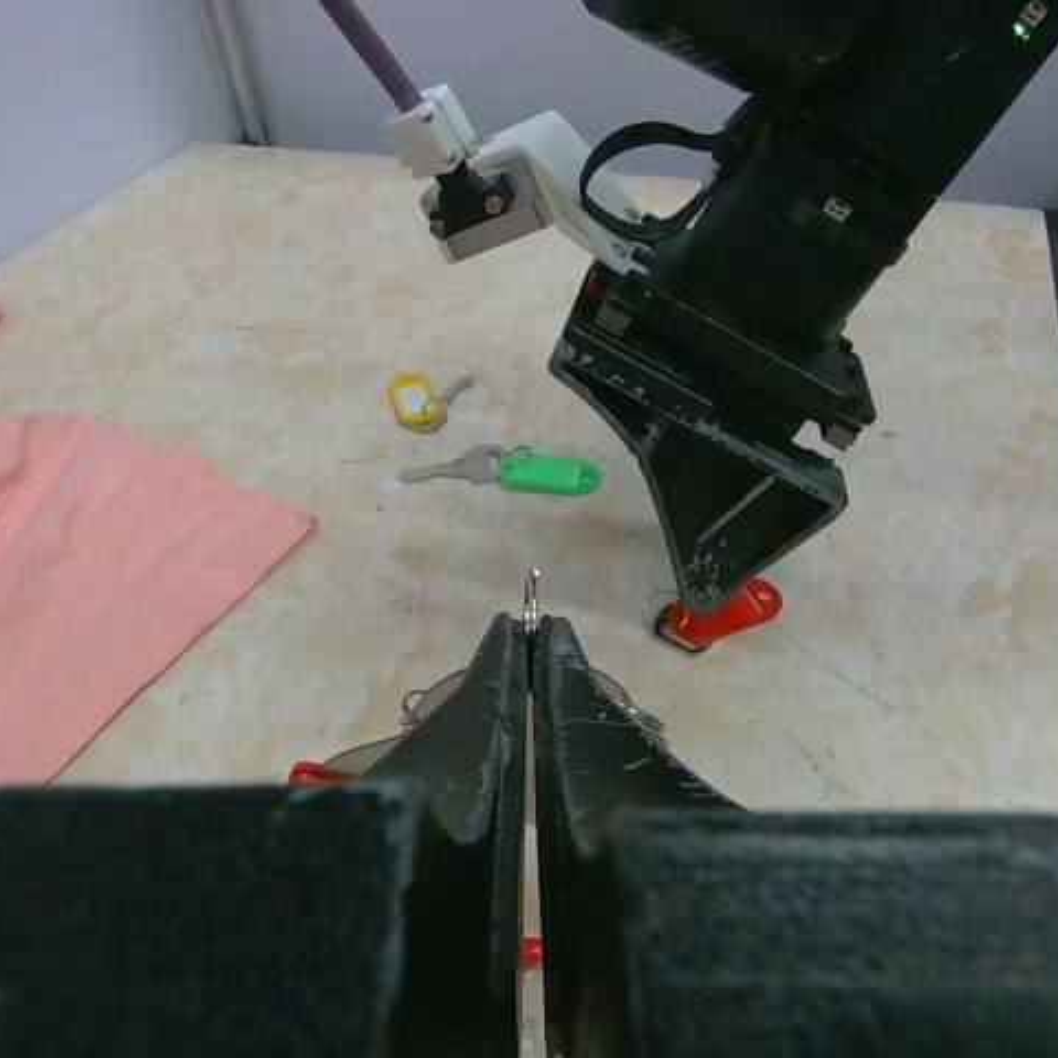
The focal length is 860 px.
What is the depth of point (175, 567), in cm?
37.9
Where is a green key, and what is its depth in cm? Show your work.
Position in the image: (530, 472)
Edge pixels: (499, 467), (600, 479)
Size in pixels = √((600 − 499)² + (479 − 467)²) = 102 px
True size ≈ 4.8 cm
Depth = focal length × true size ÷ size in pixels = 860 × 4.8 ÷ 102 = 40.5 cm
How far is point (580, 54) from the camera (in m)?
0.679
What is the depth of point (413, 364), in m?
0.490
